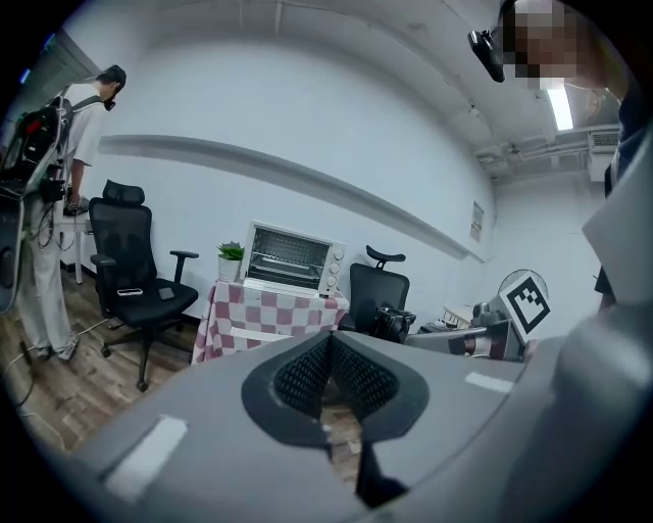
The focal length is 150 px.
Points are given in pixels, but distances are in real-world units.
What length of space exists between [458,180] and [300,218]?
2030mm

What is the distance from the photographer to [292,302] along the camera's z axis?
0.63m

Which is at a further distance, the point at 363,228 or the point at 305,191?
the point at 363,228

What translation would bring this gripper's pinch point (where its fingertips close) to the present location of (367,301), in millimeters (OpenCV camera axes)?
(285, 262, 999)

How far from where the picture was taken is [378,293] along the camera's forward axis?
1.15 m

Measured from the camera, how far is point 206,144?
0.80 meters

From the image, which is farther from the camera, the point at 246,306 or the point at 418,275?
the point at 418,275

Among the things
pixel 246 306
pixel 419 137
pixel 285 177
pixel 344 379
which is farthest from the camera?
pixel 419 137

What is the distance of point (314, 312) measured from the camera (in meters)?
0.67

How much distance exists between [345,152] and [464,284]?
2598 mm

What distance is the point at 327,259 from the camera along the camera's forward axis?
662 mm

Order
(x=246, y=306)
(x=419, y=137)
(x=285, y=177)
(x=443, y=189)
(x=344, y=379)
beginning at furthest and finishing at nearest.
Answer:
(x=443, y=189)
(x=419, y=137)
(x=285, y=177)
(x=246, y=306)
(x=344, y=379)

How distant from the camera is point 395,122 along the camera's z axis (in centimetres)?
113.4

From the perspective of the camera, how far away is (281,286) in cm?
62.6

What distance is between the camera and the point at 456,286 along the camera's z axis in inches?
75.81

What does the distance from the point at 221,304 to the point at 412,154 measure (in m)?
1.89

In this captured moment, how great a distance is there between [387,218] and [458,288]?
177.6cm

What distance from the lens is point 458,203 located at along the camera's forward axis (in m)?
1.53

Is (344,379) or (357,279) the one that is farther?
(357,279)

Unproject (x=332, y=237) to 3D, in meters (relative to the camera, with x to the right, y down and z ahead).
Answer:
(0.030, -0.184, 1.265)

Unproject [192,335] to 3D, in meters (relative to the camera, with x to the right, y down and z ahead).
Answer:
(-1.092, 0.610, 0.922)

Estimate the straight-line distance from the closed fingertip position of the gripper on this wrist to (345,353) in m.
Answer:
0.03

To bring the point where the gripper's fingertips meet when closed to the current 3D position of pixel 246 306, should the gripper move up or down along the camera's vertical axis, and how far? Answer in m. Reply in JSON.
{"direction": "down", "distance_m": 0.143}

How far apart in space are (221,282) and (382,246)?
1.30m

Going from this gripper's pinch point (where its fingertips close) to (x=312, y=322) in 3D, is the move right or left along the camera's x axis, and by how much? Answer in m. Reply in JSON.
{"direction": "left", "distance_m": 0.081}

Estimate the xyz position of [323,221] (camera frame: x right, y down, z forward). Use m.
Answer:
(-0.037, -0.313, 1.225)

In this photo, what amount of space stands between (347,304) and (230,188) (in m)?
1.15
